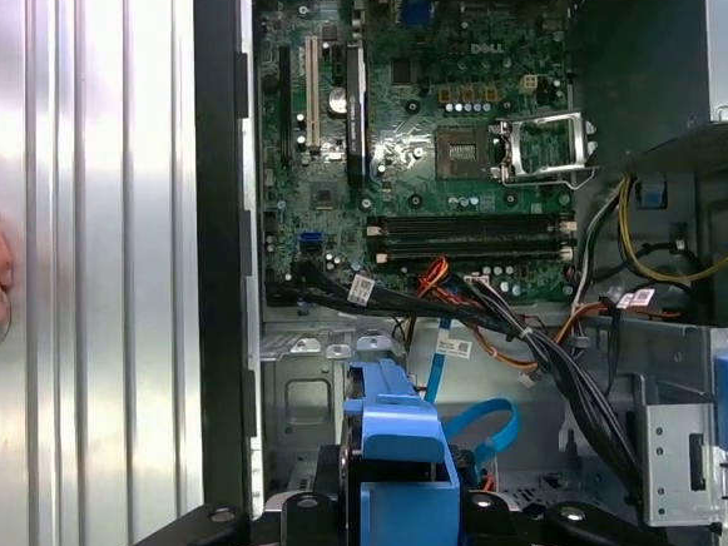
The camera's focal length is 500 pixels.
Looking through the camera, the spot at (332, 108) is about 39 cm away.
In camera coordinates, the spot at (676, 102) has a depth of 29 cm.
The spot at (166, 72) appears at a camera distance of 42 cm.
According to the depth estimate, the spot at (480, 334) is 37 cm from the camera.
